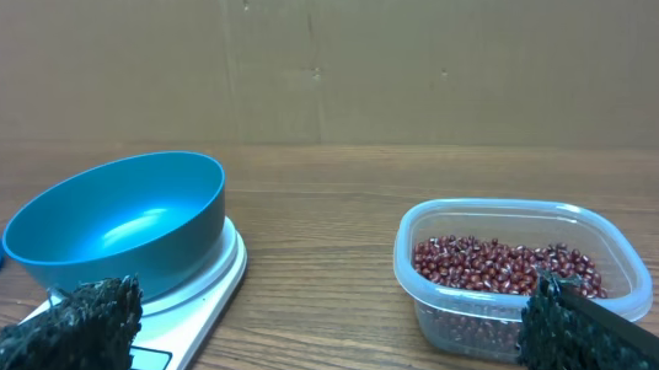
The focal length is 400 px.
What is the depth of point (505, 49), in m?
0.545
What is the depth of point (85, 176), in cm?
37.9
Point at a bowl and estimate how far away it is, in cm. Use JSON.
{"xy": [126, 221], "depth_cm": 39.4}
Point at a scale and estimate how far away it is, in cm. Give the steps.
Location: (181, 316)
Edges: (169, 290), (216, 322)
Apparent size = sqrt((216 - 169)^2 + (322 - 290)^2) = 57 px
Actual size: about 4.5 cm
Depth = focal length * actual size / apparent size = 400 * 4.5 / 57 = 31.6 cm
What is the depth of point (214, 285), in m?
0.340
